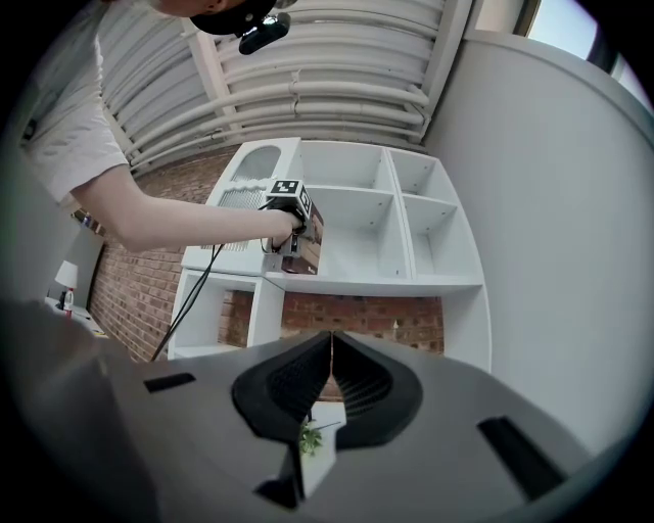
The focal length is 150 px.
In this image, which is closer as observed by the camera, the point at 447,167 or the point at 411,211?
the point at 411,211

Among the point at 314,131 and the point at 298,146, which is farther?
the point at 314,131

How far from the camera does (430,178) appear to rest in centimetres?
65.6

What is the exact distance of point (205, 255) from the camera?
1.261 feet

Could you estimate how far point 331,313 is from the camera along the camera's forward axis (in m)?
0.643

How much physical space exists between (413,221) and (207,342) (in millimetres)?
969

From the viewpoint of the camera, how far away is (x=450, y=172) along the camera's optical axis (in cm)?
84.6

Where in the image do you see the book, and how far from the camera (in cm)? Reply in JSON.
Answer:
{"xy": [307, 245], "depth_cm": 43.9}

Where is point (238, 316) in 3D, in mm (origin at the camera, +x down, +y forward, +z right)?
(264, 625, -416)

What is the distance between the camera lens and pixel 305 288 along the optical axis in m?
0.517

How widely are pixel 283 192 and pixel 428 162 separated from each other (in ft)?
2.494

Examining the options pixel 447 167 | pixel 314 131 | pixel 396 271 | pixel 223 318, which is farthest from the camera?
pixel 314 131

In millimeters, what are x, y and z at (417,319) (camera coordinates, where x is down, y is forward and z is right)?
(279, 628, 407)

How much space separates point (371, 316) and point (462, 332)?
37.7cm

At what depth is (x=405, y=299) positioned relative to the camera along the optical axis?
26.03 inches

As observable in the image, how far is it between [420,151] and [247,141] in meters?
1.593

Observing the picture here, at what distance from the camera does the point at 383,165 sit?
1.974 ft

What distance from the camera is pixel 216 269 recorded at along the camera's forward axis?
373 mm
